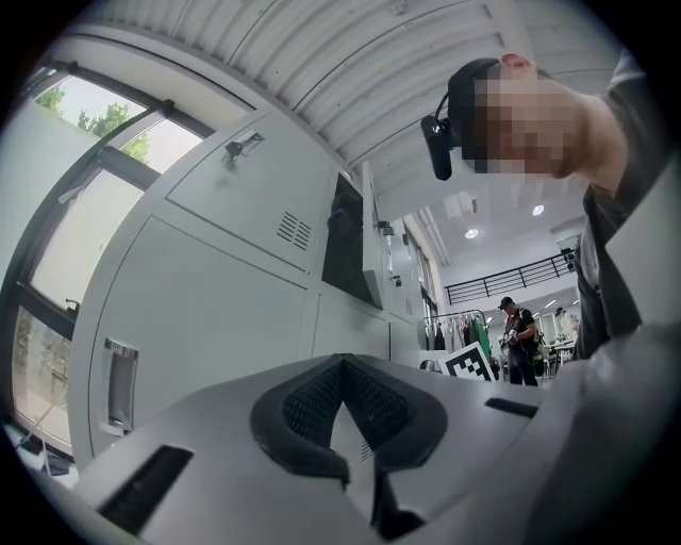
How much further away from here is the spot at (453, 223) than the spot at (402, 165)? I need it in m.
2.7 m
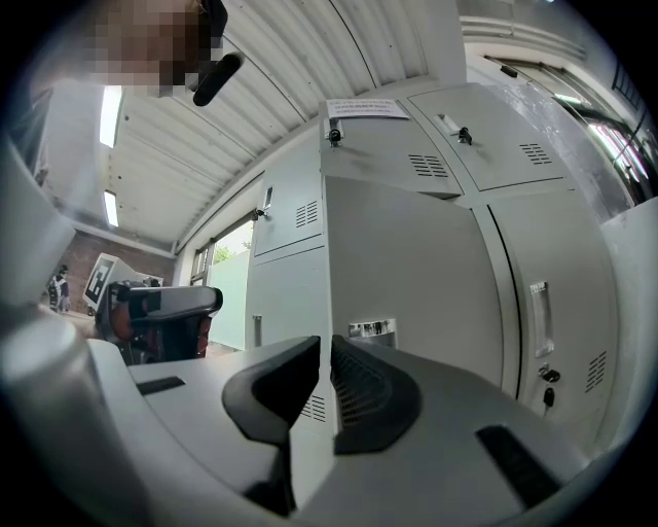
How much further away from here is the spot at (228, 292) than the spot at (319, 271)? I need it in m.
1.7 m
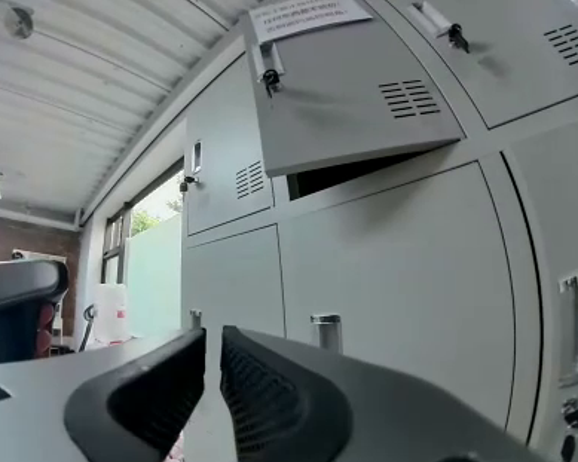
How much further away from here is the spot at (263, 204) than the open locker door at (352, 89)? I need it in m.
0.1 m
